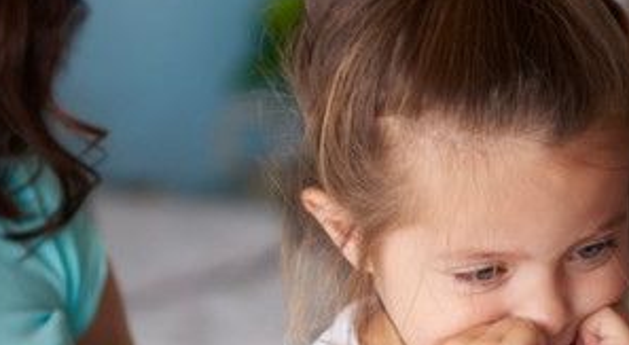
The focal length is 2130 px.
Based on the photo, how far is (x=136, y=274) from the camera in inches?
137

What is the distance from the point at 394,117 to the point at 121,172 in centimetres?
380

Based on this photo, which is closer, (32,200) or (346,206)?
(346,206)

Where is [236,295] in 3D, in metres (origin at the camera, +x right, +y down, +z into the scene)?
(-0.12, 0.19, 3.35)

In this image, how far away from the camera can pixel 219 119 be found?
16.4ft

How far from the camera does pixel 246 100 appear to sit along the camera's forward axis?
4.90m

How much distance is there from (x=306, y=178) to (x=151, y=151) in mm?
3654

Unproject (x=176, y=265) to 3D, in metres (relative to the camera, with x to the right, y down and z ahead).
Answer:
(-0.23, 0.16, 3.54)

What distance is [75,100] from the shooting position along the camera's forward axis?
190 inches

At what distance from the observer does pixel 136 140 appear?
4957 millimetres

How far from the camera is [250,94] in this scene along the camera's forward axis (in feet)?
15.8

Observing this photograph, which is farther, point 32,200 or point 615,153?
point 32,200

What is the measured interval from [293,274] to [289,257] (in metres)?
0.01

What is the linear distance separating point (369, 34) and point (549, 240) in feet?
0.53

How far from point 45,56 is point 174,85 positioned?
3237 millimetres

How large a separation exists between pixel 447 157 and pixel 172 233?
262cm

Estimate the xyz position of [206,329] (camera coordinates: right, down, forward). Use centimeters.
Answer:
(-16, 23, 311)

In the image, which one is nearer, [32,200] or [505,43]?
[505,43]

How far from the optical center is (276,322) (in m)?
3.15

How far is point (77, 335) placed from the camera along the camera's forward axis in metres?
1.69

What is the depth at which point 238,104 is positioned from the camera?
495cm
